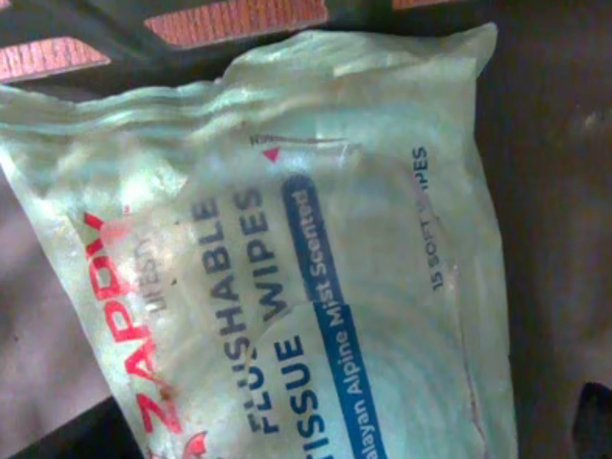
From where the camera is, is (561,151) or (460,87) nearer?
(460,87)

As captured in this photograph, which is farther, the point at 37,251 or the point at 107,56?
the point at 37,251

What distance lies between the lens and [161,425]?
0.07 metres

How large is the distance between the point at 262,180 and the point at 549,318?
0.226 ft

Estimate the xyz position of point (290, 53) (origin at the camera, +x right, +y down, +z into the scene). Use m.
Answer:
(-0.002, -0.027, 0.079)

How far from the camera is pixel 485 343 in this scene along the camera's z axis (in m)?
0.07

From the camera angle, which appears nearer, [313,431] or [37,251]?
[313,431]

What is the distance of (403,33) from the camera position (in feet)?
0.30

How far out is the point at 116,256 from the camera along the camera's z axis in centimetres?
7.3

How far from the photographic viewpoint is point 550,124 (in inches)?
3.69

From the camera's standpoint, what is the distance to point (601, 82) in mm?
90

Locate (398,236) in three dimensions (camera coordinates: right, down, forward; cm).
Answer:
(1.3, 0.1, 6.9)

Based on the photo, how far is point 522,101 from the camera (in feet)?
0.31

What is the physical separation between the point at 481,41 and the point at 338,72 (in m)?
0.02

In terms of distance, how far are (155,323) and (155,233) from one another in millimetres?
12

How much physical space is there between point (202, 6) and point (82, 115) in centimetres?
2.6

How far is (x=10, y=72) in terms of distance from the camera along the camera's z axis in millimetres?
87

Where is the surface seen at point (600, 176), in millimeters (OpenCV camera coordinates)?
(59, -11, 94)

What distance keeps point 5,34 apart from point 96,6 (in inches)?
0.58

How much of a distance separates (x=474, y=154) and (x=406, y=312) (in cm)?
2.6

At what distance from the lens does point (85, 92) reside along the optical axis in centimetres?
9.6
